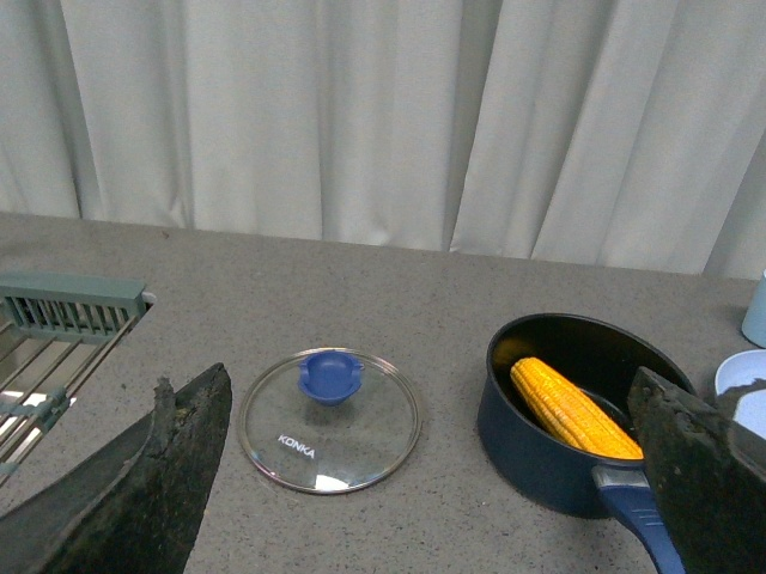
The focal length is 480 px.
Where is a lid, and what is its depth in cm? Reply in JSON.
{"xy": [330, 417], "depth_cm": 44.9}
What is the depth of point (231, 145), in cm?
67.5
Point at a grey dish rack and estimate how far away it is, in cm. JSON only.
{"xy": [62, 319], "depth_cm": 63.1}
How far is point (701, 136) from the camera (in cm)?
61.6
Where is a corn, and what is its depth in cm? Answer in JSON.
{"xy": [565, 411], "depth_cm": 39.1}
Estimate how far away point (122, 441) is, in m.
0.073
